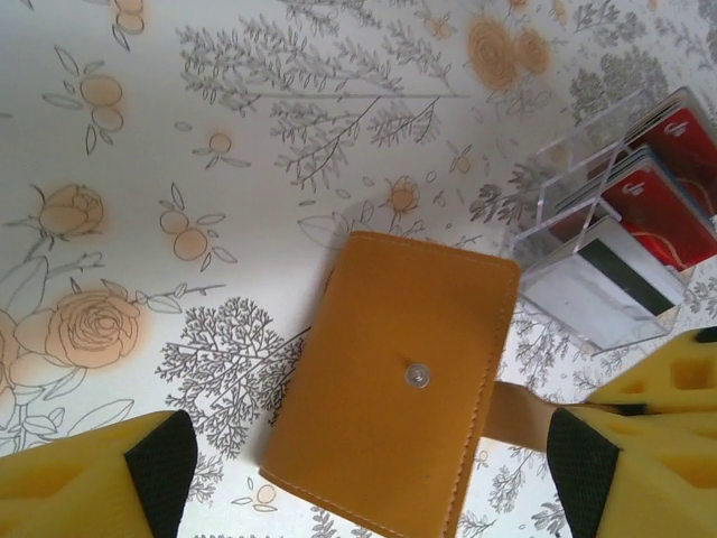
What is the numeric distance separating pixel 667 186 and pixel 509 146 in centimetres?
8.6

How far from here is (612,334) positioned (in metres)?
0.270

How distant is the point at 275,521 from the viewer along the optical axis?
0.173 meters

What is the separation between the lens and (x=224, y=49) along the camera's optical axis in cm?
17.7

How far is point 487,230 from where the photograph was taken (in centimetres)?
24.8

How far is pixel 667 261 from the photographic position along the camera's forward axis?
10.08 inches

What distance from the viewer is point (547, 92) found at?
288mm

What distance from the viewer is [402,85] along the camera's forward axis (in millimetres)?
224

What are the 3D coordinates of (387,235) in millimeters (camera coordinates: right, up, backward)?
(10, 14, -182)

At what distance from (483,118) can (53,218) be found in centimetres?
21.7

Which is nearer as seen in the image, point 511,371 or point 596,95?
point 511,371

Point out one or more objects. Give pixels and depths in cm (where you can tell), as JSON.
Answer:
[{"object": "clear slotted stand", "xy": [571, 179]}, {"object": "orange-tan card holder", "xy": [392, 381], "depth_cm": 15.5}]

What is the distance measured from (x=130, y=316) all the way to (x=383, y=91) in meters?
0.155

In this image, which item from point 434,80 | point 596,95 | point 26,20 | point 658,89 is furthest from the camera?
point 658,89

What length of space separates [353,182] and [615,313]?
0.570 ft

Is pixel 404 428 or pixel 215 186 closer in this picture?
pixel 404 428

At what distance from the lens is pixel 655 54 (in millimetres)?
375

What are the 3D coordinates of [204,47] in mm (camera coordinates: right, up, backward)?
(-63, 89, -173)
